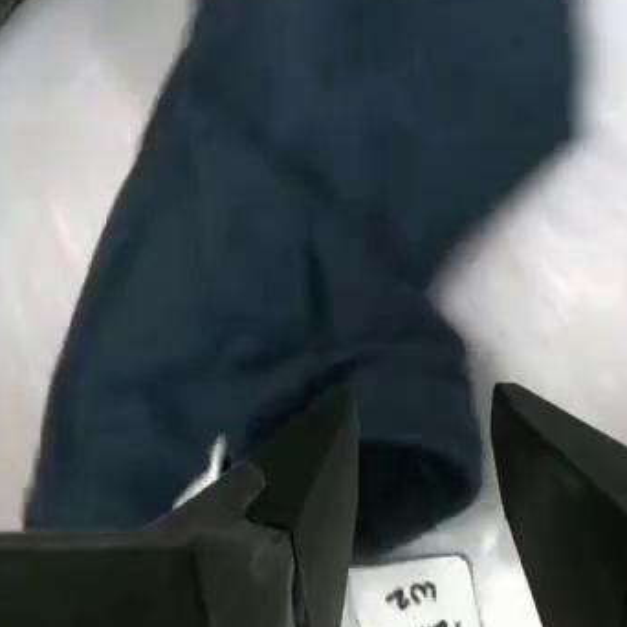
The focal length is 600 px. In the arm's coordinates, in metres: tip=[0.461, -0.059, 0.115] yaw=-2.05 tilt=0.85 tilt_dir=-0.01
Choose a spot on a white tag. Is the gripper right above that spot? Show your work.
White tag: pixel (409, 596)
Spot straight below the gripper: (544, 473)
Error right in the picture ≈ -0.050 m
Error up in the picture ≈ -0.038 m
Picture right, in the arm's axes = (cos(yaw), sin(yaw)) = (cos(-2.05), sin(-2.05)) = (-0.461, -0.887)
Picture up, in the arm's axes = (-sin(yaw), cos(yaw)) = (0.887, -0.461)
Move = error right · picture right + error up · picture up = -0.050 · (-0.461, -0.887) + (-0.038) · (0.887, -0.461) = (-0.011, 0.062) m
New position = tip + move = (0.461, -0.059) + (-0.011, 0.062) = (0.450, 0.003) m
Length of the move = √((-0.011)² + 0.062²) = 0.063 m
Lined up (within 0.02 m)? 0.063 ≥ 0.02, so no
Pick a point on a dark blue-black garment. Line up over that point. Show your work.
Dark blue-black garment: pixel (360, 114)
Spot straight below the gripper: (544, 473)
Error right in the picture ≈ -0.049 m
Error up in the picture ≈ 0.138 m
Picture right, in the arm's axes = (cos(yaw), sin(yaw)) = (cos(-2.05), sin(-2.05)) = (-0.461, -0.887)
Picture up, in the arm's axes = (-sin(yaw), cos(yaw)) = (0.887, -0.461)
Move = error right · picture right + error up · picture up = -0.049 · (-0.461, -0.887) + 0.138 · (0.887, -0.461) = (0.145, -0.020) m
New position = tip + move = (0.461, -0.059) + (0.145, -0.020) = (0.606, -0.079) m
Length of the move = √(0.145² + (-0.020)²) = 0.146 m
Already lined up (within 0.02 m)? 0.146 ≥ 0.02, so no
